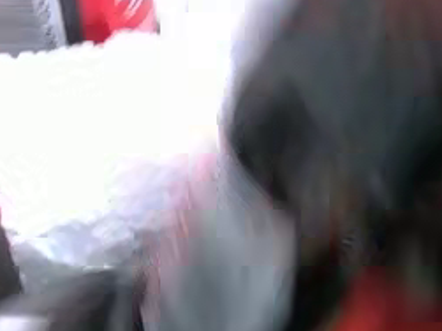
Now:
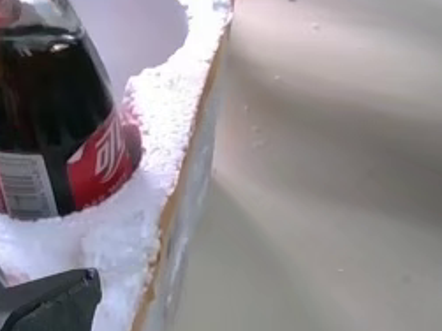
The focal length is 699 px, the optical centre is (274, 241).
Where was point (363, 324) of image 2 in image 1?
out of view
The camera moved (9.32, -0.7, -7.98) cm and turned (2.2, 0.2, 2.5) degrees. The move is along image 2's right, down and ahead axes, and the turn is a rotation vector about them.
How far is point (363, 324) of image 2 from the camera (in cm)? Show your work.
In image 1: out of view, so can't triangulate
Estimated depth ≈ 30.6 cm
